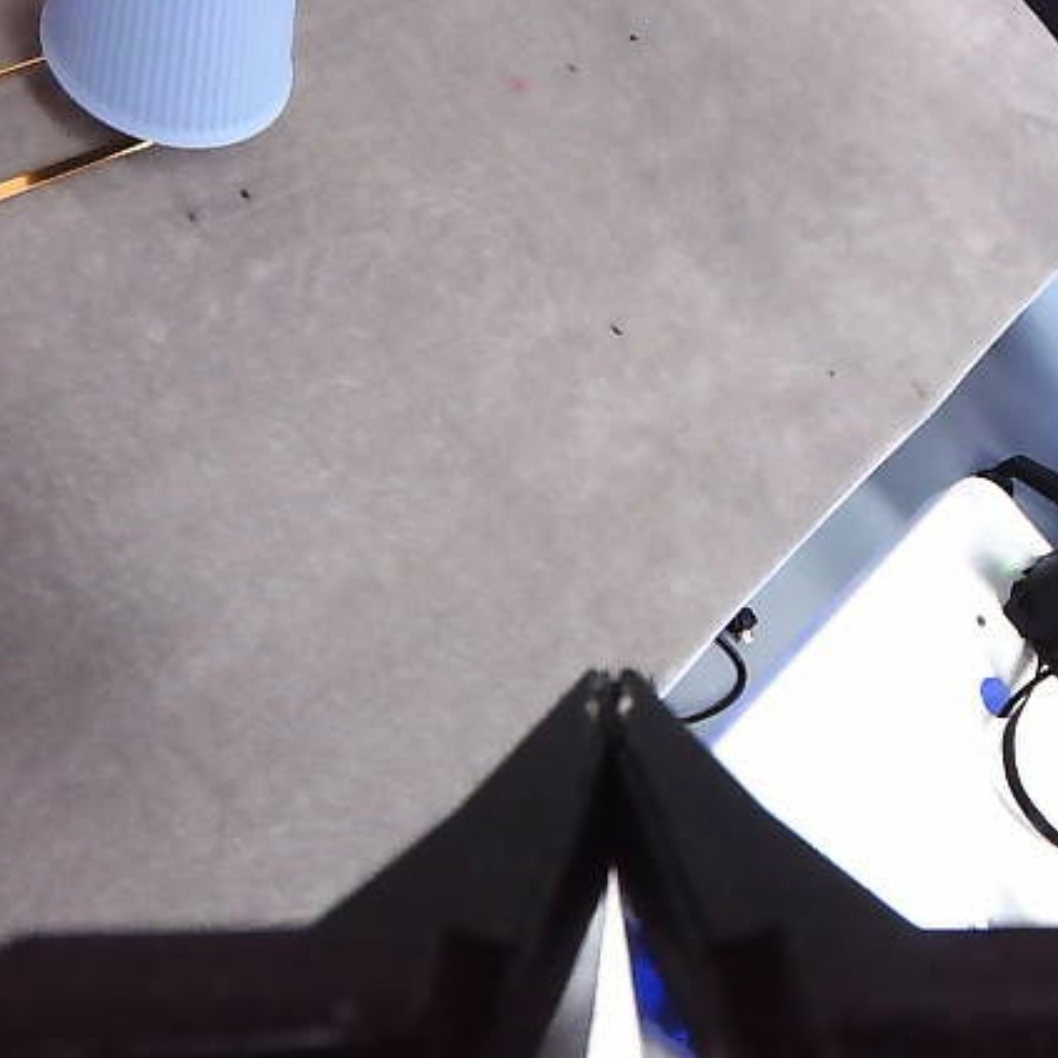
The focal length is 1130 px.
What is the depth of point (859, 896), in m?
0.083
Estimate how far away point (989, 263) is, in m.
0.675
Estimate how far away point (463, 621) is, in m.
0.419
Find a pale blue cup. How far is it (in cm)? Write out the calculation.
Pixel: (171, 8)
Opposite edges: (47, 3), (294, 15)
Size in pixels = √((294 - 47)² + (15 - 3)²) = 247 px
Actual size ≈ 7.7 cm
Depth = focal length × actual size / size in pixels = 1130 × 7.7 / 247 = 35.2 cm
